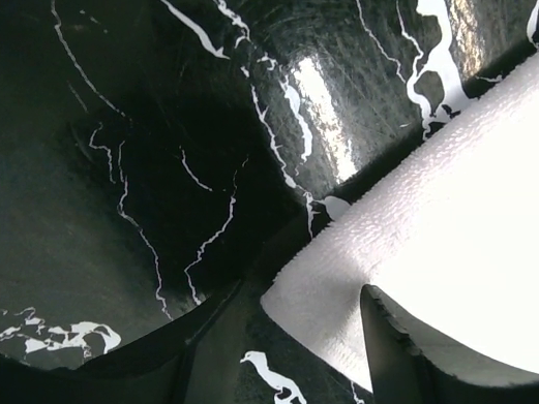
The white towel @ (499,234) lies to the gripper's right.
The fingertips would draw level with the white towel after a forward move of 2.6 centimetres.
